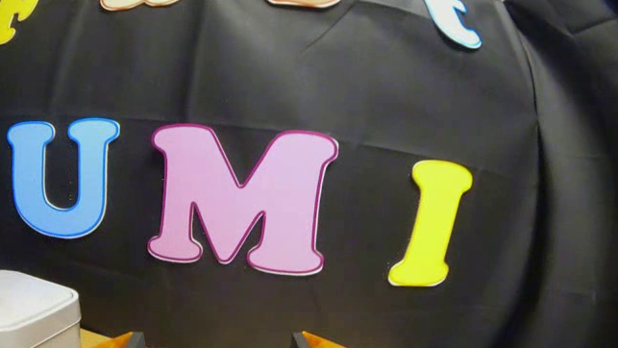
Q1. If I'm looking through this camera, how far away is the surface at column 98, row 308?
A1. About 58.7 cm.

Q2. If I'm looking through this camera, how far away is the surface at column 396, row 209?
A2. About 68.1 cm.

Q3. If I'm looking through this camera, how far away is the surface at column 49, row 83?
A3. About 56.2 cm.

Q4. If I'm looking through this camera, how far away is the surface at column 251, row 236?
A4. About 63.4 cm.

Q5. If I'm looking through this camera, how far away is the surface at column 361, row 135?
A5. About 67.3 cm.

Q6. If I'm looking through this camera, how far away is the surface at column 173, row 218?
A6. About 61.1 cm.

